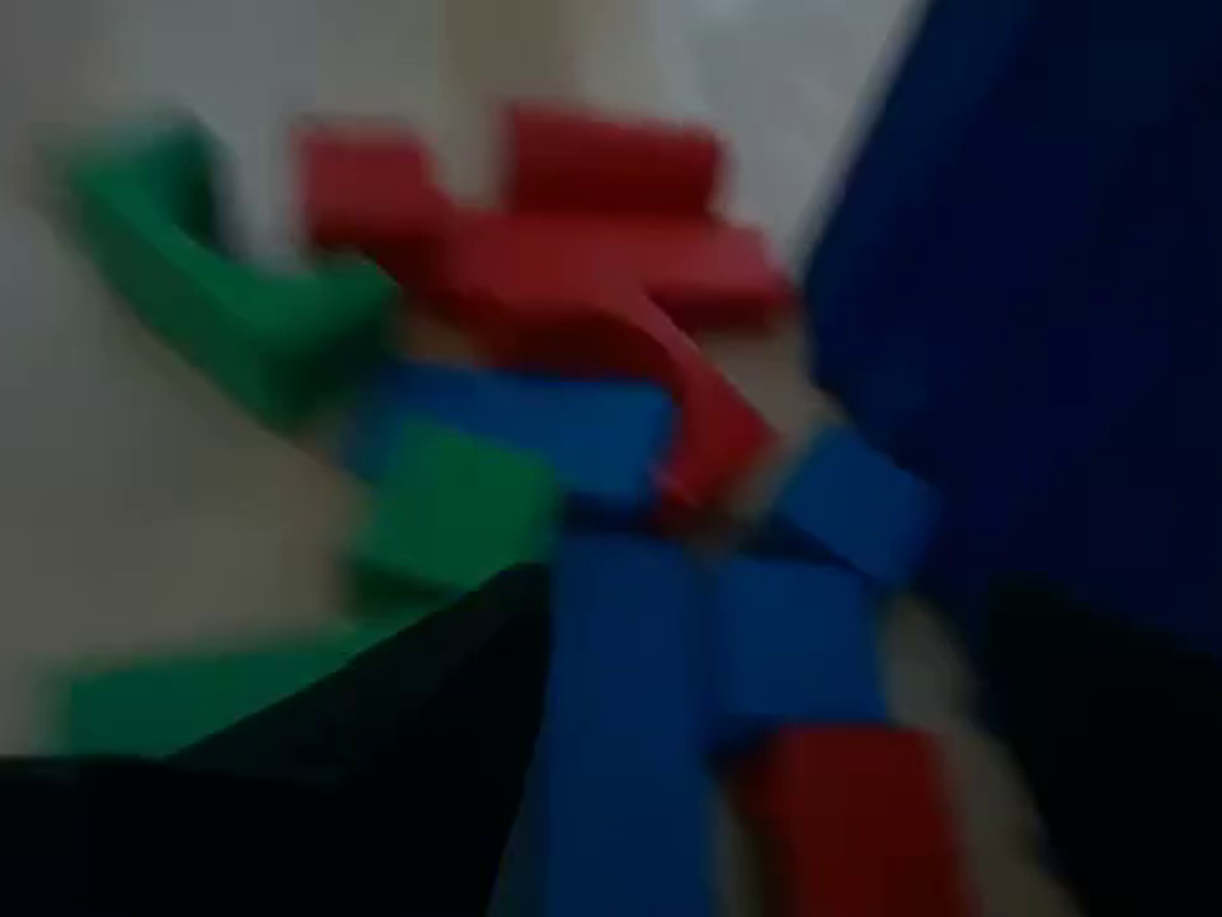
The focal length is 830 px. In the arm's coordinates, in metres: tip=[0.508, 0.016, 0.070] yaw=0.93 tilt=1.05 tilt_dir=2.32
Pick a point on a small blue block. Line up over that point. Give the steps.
Small blue block: at (854, 508)
Spot straight below the gripper: (665, 730)
Offset right in the picture ≈ 0.037 m
Offset up in the picture ≈ 0.048 m
Picture right, in the arm's axes = (cos(yaw), sin(yaw)) = (cos(0.93), sin(0.93)) = (0.598, 0.802)
Picture up, in the arm's axes = (-sin(yaw), cos(yaw)) = (-0.802, 0.598)
Move = offset right · picture right + offset up · picture up = 0.037 · (0.598, 0.802) + 0.048 · (-0.802, 0.598) = (-0.016, 0.058) m
New position = tip + move = (0.508, 0.016) + (-0.016, 0.058) = (0.492, 0.074) m
Distance to move = √((-0.016)² + 0.058²) = 0.060 m
Lined up before the move (within 0.02 m)? 0.060 ≥ 0.02, so no
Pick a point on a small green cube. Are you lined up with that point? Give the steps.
Small green cube: at (464, 508)
Spot straight below the gripper: (665, 730)
Offset right in the picture ≈ -0.042 m
Offset up in the picture ≈ 0.029 m
Picture right, in the arm's axes = (cos(yaw), sin(yaw)) = (cos(0.93), sin(0.93)) = (0.598, 0.802)
Picture up, in the arm's axes = (-sin(yaw), cos(yaw)) = (-0.802, 0.598)
Move = offset right · picture right + offset up · picture up = -0.042 · (0.598, 0.802) + 0.029 · (-0.802, 0.598) = (-0.048, -0.016) m
New position = tip + move = (0.508, 0.016) + (-0.048, -0.016) = (0.460, 0.000) m
Distance to move = √((-0.048)² + (-0.016)²) = 0.051 m
Lined up (within 0.02 m)? 0.051 ≥ 0.02, so no
